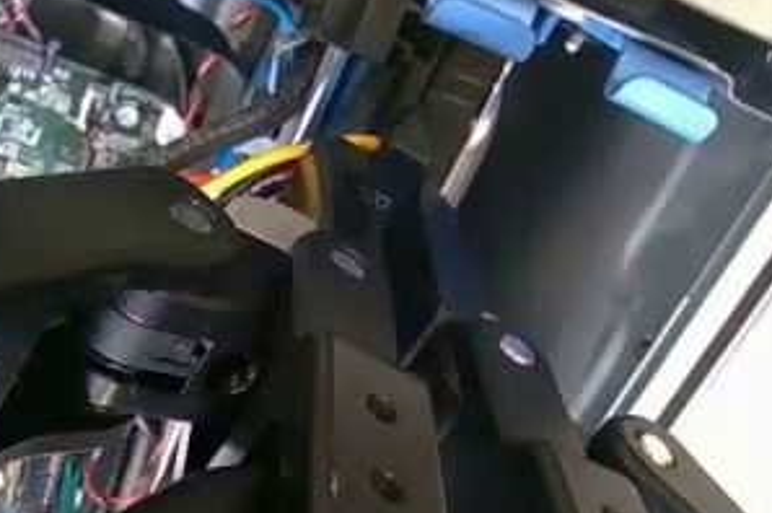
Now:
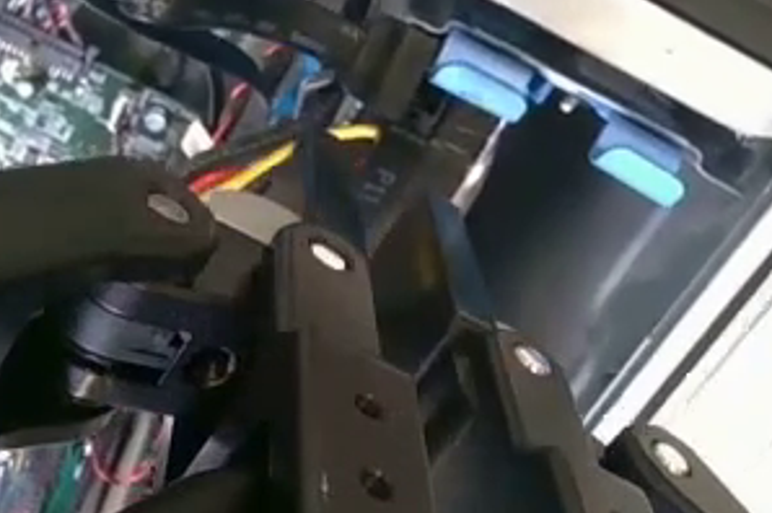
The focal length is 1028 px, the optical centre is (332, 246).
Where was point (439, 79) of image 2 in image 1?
[432, 18]
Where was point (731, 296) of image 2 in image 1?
out of view
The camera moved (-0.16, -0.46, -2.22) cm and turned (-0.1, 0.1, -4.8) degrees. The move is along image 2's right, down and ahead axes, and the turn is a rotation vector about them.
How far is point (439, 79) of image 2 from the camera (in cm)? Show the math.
Same point in image 1: (432, 18)
Lens distortion: small
Corrected for the turn = (432, 18) rotated by (0.1, -0.1, 4.8) degrees = (449, 25)
Disparity in y = 25 - 79 = -54 px
Pixels from centre = 25 - 246 = -221 px
Depth = (focal length * move down - pixels from centre * move ahead) / disparity = (1028 * (-0.46) - (-221) * (-2.22)) / (-54) = (-472.88 - 490.62) / (-54) = -963.5 / (-54) = 17.8 cm
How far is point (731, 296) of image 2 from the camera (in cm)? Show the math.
Same point in image 1: out of view, so can't triangulate
Depth ~ 17.9 cm
